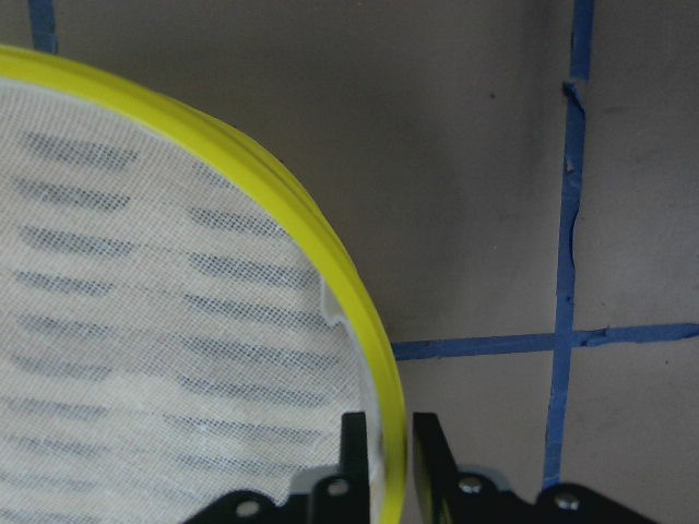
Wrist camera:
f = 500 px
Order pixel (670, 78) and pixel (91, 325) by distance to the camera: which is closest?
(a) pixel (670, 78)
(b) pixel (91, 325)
(b) pixel (91, 325)
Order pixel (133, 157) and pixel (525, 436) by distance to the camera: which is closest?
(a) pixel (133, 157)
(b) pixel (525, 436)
(a) pixel (133, 157)
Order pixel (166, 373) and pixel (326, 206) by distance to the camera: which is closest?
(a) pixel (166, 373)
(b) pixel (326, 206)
(a) pixel (166, 373)
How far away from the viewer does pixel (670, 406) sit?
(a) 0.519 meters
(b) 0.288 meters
(b) 0.288 meters
